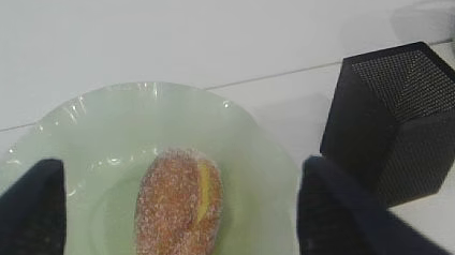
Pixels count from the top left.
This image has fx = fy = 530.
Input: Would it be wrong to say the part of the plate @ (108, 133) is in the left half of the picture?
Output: No
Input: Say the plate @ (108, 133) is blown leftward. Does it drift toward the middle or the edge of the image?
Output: The edge
